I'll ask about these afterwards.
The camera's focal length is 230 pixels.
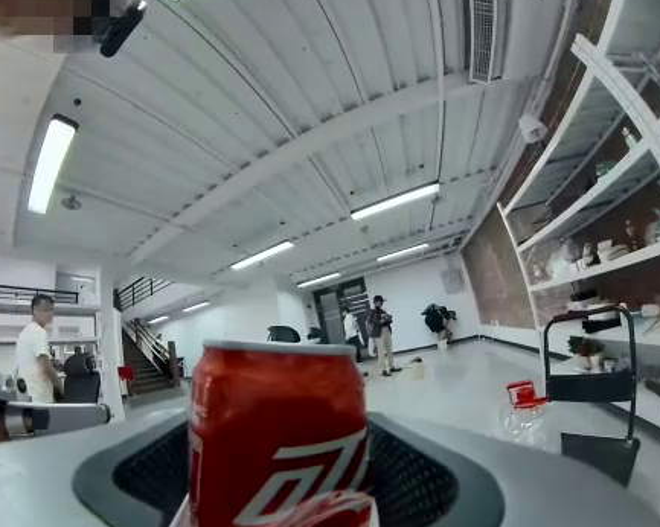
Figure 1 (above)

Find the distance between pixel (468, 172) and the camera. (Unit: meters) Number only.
3.37
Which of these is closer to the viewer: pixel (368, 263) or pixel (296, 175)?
pixel (296, 175)
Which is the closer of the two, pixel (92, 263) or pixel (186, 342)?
pixel (92, 263)
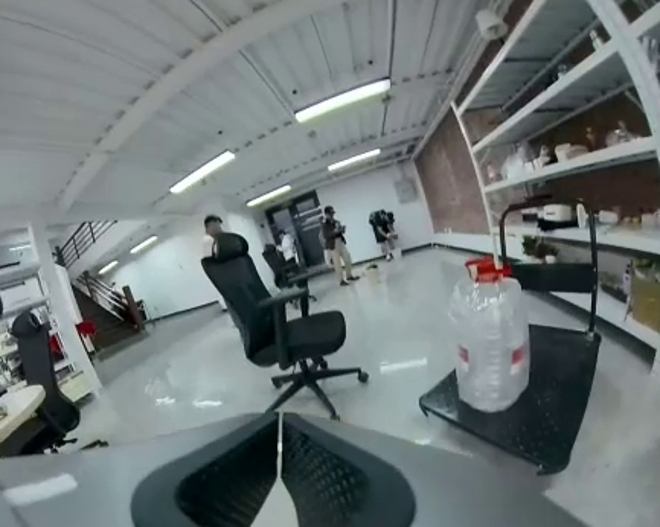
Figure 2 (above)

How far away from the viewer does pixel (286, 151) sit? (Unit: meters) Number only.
4.24
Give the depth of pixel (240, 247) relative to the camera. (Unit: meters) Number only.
1.33
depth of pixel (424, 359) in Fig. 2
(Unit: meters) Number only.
1.41
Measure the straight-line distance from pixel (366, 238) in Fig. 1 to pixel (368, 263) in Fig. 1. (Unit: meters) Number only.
0.75
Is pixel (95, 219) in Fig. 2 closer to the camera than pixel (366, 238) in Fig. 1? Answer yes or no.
yes
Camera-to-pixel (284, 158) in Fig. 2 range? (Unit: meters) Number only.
4.58
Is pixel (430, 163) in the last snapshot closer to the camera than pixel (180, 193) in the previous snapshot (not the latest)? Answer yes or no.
no
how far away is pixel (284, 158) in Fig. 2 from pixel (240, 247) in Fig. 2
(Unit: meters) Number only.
3.86
